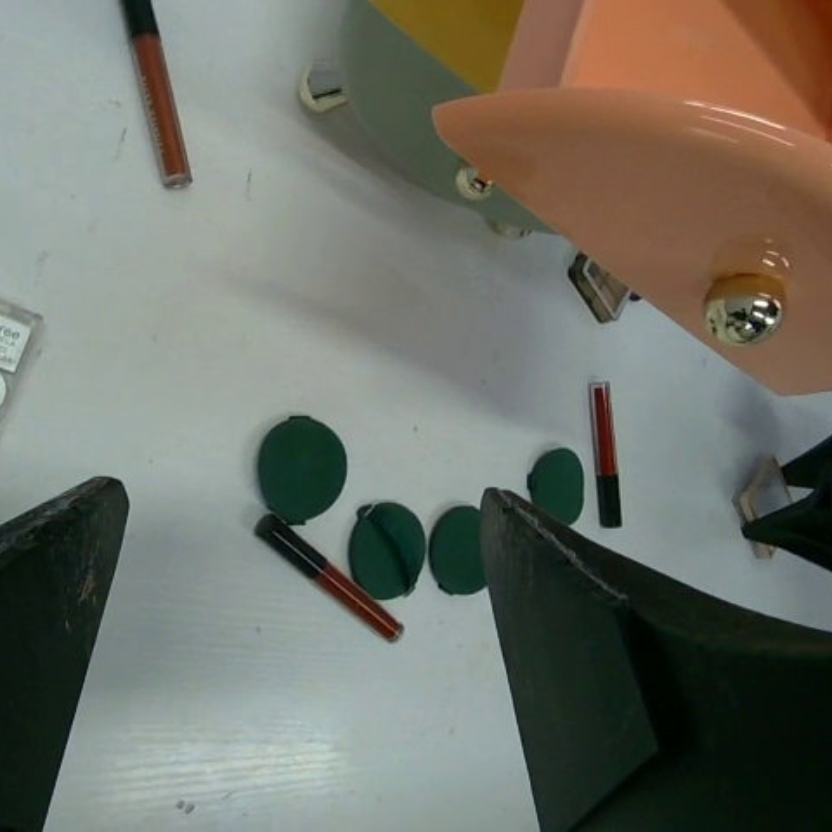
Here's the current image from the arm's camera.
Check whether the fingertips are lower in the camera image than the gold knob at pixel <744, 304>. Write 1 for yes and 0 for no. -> 1.
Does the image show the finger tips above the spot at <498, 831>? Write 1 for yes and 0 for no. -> 1.
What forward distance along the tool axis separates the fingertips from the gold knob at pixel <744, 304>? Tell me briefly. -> 7.5 cm in the pointing direction.
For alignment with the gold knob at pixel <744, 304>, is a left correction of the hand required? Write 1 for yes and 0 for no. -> 0
